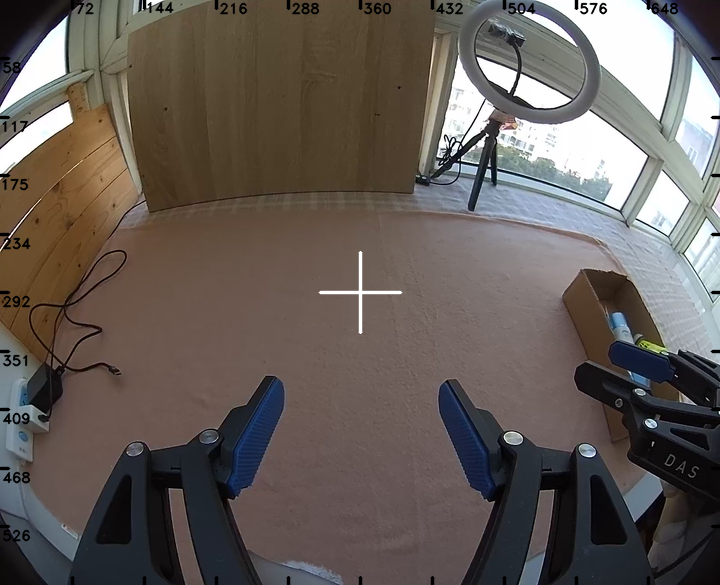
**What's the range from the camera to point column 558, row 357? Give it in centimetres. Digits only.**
28.9

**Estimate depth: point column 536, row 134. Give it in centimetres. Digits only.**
51.7

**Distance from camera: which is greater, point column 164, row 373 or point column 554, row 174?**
point column 554, row 174

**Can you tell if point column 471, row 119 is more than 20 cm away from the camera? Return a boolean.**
true

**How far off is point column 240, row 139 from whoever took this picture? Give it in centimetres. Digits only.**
37.0

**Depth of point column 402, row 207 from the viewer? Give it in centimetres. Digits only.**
45.9

